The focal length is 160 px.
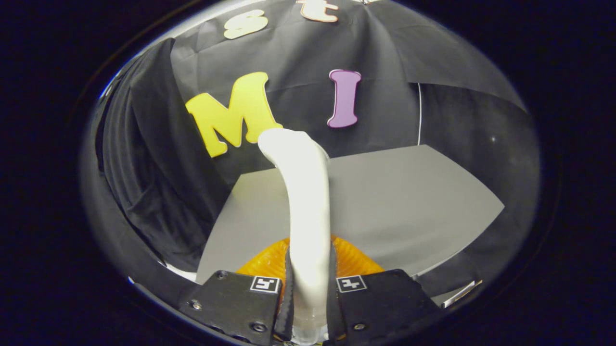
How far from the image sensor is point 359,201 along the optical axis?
0.21m

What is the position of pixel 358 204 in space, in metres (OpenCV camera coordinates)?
(0.065, 0.047, 0.208)

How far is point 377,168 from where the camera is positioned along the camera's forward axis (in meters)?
0.29

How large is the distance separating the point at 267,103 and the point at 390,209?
1.773 ft

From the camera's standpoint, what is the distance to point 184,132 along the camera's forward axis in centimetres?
16.5

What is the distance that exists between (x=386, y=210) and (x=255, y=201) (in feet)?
0.68

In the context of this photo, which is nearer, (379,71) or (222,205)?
(222,205)

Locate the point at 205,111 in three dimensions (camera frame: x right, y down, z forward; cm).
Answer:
(-39.9, -27.2, 42.5)

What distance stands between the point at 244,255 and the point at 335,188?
0.18 m

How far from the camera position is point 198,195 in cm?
19.9

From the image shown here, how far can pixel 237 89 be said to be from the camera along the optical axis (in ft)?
1.38

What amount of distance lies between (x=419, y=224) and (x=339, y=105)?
0.59m

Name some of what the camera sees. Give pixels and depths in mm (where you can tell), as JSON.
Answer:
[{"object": "grey table", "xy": [409, 201], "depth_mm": 190}, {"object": "white steamer handle", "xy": [306, 201]}]

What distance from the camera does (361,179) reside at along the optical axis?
0.26 meters

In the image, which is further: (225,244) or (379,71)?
(379,71)

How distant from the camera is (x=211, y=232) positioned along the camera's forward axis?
18.8 centimetres

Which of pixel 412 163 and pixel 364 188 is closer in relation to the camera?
pixel 364 188

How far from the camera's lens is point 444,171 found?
0.761ft
